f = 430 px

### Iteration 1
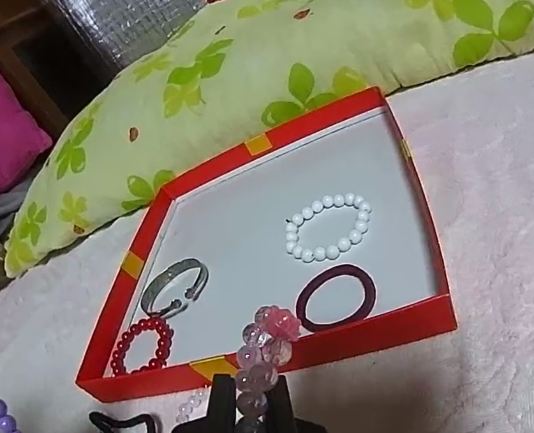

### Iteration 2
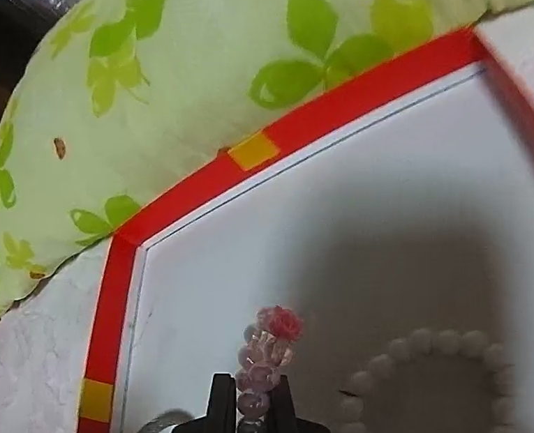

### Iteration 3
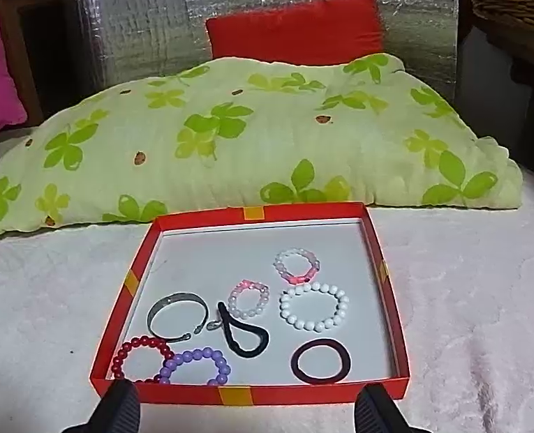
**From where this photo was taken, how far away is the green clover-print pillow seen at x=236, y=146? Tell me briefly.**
I'd say 56.5 centimeters.

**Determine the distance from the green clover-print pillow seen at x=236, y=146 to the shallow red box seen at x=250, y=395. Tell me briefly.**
I get 34.3 centimeters.

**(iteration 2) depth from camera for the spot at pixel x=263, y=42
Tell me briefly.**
I'd estimate 23.2 centimeters.

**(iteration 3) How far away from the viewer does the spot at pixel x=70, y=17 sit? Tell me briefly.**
Its depth is about 101.3 centimeters.

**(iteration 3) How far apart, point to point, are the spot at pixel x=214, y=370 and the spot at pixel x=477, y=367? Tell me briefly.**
Approximately 23.7 centimeters.

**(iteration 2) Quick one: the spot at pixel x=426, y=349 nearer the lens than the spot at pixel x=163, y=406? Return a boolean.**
True

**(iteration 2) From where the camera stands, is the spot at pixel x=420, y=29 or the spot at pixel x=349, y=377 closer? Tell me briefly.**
the spot at pixel x=349, y=377

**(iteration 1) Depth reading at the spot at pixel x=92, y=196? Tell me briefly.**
Roughly 55.2 centimeters from the viewpoint.

